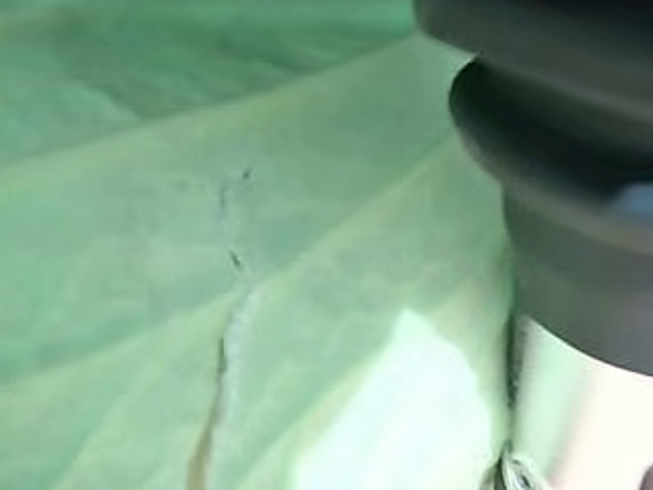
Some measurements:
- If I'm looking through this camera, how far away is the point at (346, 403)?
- 3.4 inches
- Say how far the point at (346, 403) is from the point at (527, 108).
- 1.7 inches
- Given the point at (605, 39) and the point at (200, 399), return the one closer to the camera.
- the point at (605, 39)
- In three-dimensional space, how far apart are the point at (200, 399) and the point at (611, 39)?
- 2.4 inches
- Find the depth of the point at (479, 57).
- 2.5 inches
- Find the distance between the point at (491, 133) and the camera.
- 2.7 inches
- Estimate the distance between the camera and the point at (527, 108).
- 2.6 inches
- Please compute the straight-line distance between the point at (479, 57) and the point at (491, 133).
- 0.3 inches
